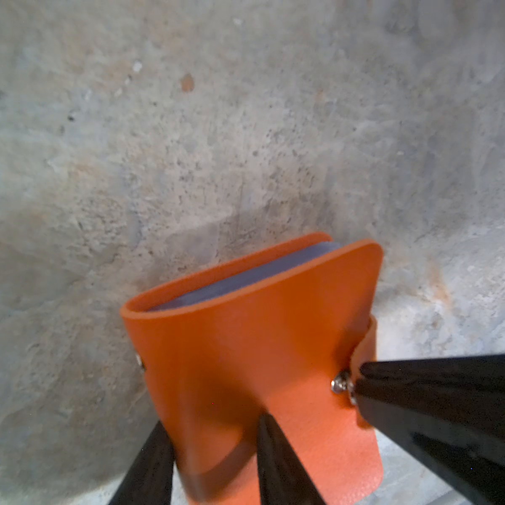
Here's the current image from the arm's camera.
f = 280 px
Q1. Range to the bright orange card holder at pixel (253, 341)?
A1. 3.0 inches

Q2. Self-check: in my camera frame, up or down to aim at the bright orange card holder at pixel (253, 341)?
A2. up

